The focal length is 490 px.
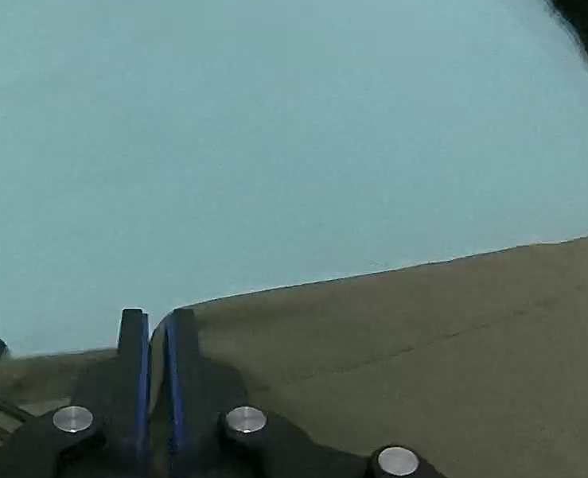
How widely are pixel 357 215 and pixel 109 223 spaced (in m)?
0.157

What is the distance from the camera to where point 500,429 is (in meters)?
0.177

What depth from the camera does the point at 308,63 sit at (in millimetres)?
395

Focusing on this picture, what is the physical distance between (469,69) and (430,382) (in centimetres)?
33.2

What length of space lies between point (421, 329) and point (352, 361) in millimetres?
32

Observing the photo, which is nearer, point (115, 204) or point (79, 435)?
point (79, 435)

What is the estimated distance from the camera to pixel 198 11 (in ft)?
1.393

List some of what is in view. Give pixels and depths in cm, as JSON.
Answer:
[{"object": "olive-green garment", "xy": [478, 357], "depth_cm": 19.0}, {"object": "teal sheet", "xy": [79, 118], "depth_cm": 33.5}]

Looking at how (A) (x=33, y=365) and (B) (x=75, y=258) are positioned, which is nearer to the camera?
(A) (x=33, y=365)

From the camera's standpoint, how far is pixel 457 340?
0.632ft

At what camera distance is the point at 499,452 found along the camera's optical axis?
0.173 m

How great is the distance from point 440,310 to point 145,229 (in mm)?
182

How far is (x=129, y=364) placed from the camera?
9.9cm

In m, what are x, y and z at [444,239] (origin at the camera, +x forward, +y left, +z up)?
(0.315, -0.100, -0.002)

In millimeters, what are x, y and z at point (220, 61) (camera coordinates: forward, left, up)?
(386, 56, 146)

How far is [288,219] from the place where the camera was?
308 millimetres

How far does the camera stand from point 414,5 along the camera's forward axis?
0.470 meters

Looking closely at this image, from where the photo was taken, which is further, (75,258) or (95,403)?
(75,258)
